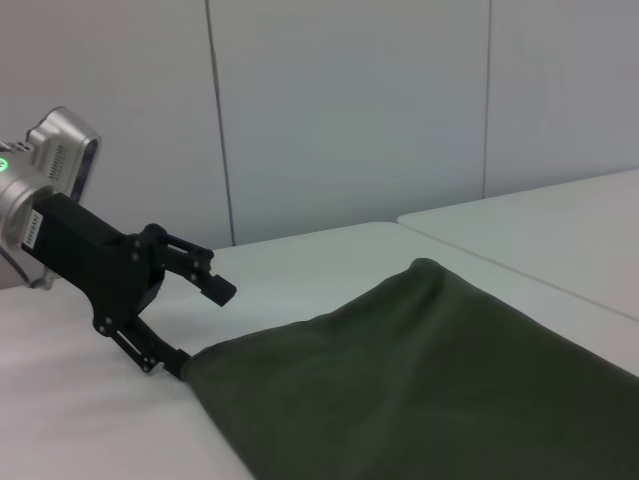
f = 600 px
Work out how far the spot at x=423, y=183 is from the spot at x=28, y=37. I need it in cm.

53.9 cm

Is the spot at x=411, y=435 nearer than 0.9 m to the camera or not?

Yep

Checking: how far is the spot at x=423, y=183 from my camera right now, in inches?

35.2 in

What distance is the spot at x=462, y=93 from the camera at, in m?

0.876 m

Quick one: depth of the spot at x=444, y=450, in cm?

33.9 cm

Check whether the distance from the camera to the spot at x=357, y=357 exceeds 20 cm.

Yep

